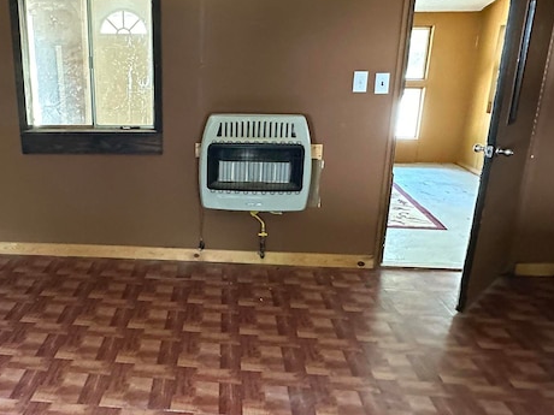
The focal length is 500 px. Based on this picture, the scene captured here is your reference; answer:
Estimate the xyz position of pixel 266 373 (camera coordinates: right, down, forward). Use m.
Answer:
(-0.07, 0.74, 2.31)

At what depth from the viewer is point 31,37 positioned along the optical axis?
9.41ft

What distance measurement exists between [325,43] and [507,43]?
0.92 meters

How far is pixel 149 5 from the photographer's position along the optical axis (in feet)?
9.40

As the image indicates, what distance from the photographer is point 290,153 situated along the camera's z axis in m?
3.09

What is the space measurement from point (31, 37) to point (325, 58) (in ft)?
6.05

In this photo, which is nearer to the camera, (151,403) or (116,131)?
(151,403)

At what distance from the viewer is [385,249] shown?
149 inches

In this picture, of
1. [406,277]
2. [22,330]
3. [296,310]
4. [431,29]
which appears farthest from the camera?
[431,29]

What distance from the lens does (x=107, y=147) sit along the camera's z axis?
3.05 meters

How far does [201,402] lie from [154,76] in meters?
1.90

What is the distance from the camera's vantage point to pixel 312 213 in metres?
3.38

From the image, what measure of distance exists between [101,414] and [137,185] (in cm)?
161

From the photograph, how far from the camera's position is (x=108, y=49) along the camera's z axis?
2.94m

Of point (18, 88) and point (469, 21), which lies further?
point (469, 21)

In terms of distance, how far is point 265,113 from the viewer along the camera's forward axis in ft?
10.2

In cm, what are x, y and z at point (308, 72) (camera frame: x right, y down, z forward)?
(16, -83, 310)

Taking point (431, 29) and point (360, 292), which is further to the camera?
point (431, 29)

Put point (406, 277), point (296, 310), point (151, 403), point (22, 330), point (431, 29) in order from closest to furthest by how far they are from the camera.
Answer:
point (151, 403) < point (22, 330) < point (296, 310) < point (406, 277) < point (431, 29)

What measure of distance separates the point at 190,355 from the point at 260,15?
1977 millimetres

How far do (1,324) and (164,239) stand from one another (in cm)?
120

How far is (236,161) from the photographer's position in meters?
3.03

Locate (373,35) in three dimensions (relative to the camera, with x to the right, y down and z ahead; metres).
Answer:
(0.53, -1.03, 3.08)
